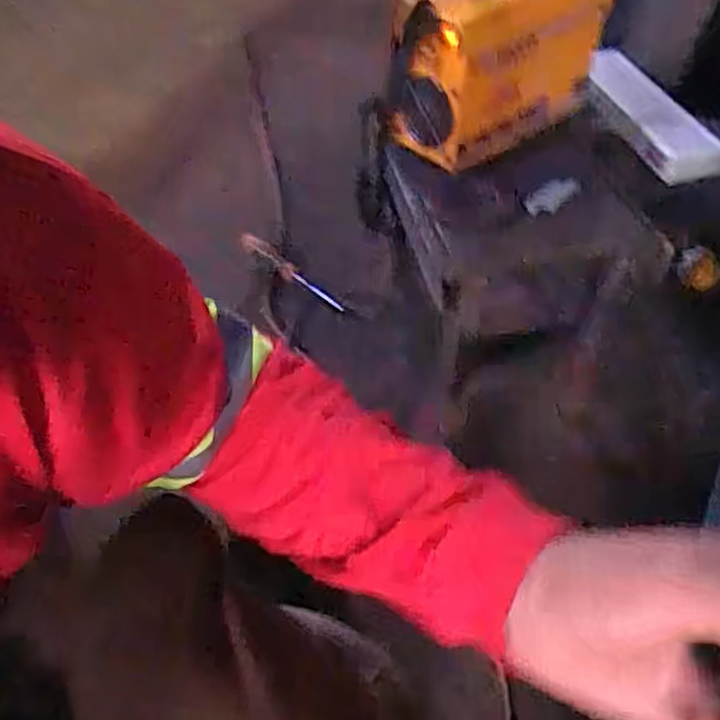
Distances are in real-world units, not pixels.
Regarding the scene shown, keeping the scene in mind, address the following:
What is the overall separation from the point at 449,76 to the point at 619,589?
0.682m

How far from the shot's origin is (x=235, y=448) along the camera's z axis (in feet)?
1.223

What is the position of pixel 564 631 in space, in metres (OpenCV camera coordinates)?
(0.073, 0.098, 0.266)

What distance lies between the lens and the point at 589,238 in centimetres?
86.6

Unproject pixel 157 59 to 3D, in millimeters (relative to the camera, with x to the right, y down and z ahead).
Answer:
(-305, -453, 1057)

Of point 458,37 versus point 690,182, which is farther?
point 690,182

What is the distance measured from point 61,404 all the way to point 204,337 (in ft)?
0.397

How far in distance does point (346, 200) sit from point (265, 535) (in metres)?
0.786

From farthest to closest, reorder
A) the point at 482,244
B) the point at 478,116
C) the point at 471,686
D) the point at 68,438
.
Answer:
the point at 482,244 → the point at 478,116 → the point at 471,686 → the point at 68,438

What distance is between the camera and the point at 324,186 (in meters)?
1.090

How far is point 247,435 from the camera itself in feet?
1.210

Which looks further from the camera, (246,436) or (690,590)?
(246,436)

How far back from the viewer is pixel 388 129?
2.994 feet

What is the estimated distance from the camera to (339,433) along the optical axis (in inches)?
13.57

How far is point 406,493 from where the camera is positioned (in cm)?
31.7

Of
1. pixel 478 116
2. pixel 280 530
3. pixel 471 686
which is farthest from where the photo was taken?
pixel 478 116

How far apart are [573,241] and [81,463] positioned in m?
0.743

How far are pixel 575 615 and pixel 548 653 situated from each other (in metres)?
0.025

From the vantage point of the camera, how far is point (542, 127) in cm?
91.8

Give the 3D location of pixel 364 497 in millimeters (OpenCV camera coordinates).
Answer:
(2, 62, 327)

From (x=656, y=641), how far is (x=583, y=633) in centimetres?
2.5

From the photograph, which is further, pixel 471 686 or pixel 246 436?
pixel 471 686

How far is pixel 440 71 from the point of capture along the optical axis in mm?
805
